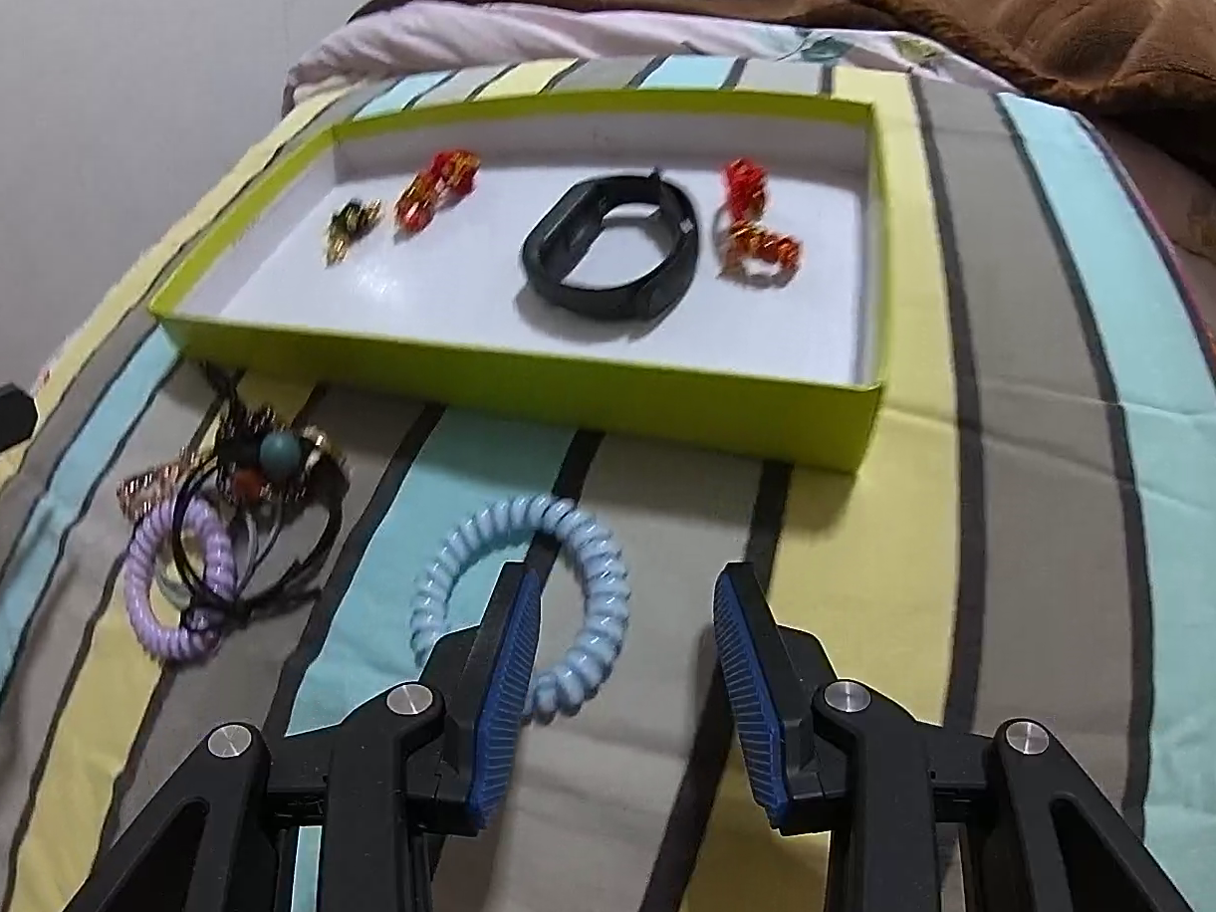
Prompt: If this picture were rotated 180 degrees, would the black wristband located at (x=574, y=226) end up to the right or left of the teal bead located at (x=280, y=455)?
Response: left

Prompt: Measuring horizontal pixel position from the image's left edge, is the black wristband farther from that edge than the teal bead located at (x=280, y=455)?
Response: yes

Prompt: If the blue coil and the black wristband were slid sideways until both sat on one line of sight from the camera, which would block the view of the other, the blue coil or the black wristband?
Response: the blue coil

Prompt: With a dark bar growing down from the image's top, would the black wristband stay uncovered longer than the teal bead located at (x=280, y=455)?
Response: no

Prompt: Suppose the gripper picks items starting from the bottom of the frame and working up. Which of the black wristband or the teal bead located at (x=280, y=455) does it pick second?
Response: the black wristband

